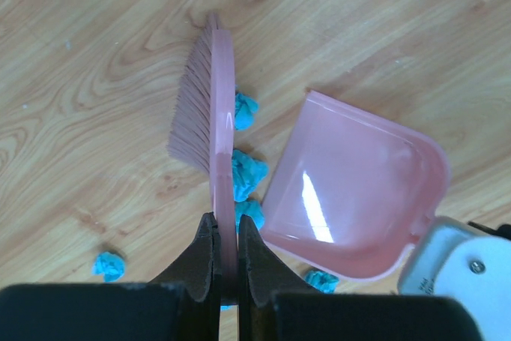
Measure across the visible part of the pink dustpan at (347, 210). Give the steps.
Physical size ≈ 14.9 cm
Edges: (322, 268), (387, 120)
Apparent size = sqrt((387 - 322)^2 + (268 - 120)^2) = 162 px
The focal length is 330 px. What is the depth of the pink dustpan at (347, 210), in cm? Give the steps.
Distance from the camera = focal length * physical size / apparent size = 330 * 14.9 / 162 = 30.4 cm
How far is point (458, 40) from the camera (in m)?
0.25
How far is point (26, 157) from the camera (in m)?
0.28
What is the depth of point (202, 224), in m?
0.13
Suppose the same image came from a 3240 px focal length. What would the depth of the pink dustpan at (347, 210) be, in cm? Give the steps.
Distance from the camera = focal length * physical size / apparent size = 3240 * 14.9 / 162 = 298.0 cm
